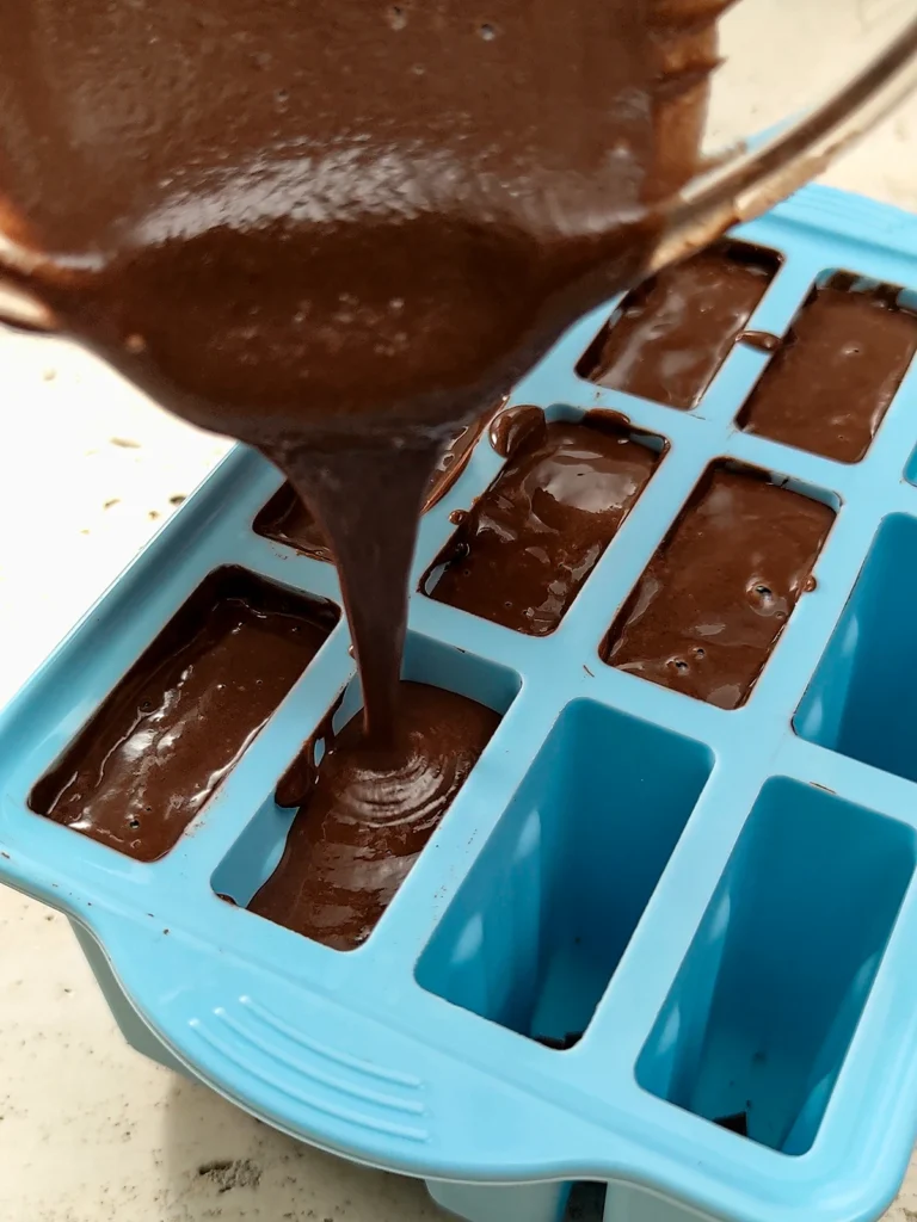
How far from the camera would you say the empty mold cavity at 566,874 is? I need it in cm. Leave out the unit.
38.2

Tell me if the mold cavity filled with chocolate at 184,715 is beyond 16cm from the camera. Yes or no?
yes

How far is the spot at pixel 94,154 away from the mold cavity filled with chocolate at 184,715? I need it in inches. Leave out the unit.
4.3

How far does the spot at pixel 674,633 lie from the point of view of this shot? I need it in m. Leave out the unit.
0.370

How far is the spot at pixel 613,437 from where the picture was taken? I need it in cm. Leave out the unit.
40.0

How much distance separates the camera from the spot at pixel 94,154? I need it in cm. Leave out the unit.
29.4

